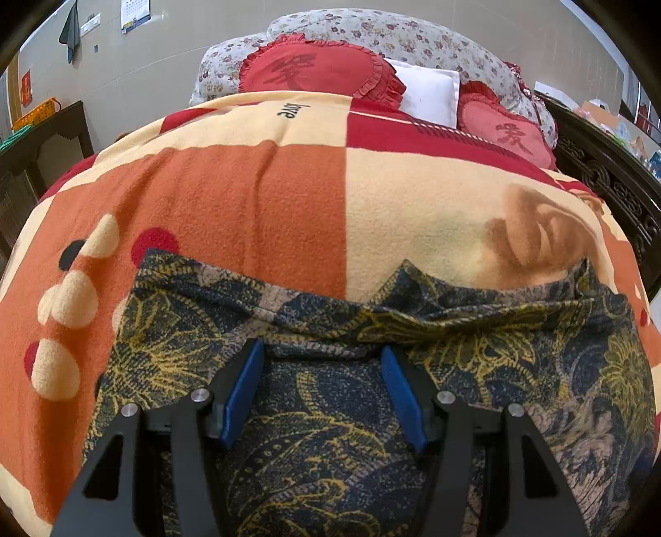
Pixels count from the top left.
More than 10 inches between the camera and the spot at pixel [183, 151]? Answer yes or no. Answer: No.
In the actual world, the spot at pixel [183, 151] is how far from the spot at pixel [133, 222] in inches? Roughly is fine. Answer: Estimated: 3 inches.
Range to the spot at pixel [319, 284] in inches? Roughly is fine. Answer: I'd estimate 5 inches.
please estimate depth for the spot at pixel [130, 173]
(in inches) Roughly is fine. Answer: Maybe 6 inches.
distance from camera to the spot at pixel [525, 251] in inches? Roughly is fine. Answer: 5 inches.
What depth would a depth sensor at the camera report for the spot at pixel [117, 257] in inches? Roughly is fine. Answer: 4 inches or so.
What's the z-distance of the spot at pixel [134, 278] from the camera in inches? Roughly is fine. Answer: The camera is 4 inches from the spot at pixel [134, 278].
